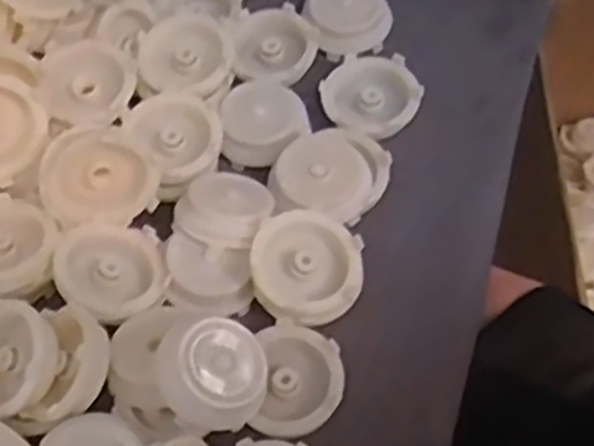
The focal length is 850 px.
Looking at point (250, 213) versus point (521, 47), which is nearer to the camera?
point (250, 213)

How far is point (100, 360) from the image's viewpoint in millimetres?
379

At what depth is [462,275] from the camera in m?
0.448

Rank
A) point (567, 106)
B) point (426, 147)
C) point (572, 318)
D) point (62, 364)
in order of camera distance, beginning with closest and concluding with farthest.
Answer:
1. point (62, 364)
2. point (426, 147)
3. point (572, 318)
4. point (567, 106)

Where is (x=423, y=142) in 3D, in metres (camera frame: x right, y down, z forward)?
(0.071, -0.046, 0.484)

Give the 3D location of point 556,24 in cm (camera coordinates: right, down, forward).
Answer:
(31.1, -23.8, 103.7)

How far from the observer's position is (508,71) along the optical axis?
488 mm

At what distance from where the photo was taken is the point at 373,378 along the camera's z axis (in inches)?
16.81

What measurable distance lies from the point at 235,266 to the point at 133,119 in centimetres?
10.5

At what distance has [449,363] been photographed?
0.426m

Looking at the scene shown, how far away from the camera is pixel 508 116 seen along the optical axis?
0.472m

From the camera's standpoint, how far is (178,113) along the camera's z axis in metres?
0.469

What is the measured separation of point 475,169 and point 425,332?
0.095m

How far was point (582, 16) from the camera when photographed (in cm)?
101.2

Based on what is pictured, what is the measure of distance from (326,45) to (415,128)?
0.076 m

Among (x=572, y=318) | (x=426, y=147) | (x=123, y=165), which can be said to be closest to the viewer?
(x=123, y=165)

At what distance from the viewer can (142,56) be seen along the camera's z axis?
1.620 ft

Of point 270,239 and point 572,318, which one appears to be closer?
point 270,239

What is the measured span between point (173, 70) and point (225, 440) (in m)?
0.221

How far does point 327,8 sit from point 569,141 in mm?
691

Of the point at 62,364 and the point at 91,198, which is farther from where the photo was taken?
the point at 91,198

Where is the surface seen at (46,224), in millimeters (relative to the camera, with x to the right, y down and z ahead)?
(-122, 1, 413)

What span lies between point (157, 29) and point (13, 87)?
10.8 cm
